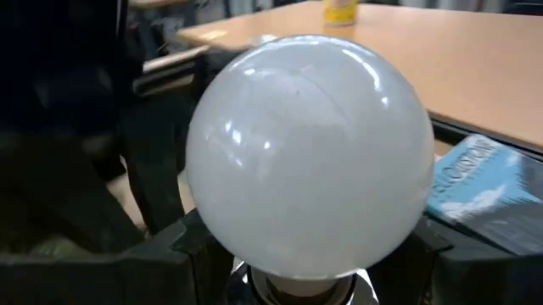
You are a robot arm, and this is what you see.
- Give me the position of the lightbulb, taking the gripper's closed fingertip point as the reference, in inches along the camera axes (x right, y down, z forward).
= (-0.1, -0.8, -2.1)
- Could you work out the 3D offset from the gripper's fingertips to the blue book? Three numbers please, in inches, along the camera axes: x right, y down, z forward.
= (6.4, 0.8, 4.5)
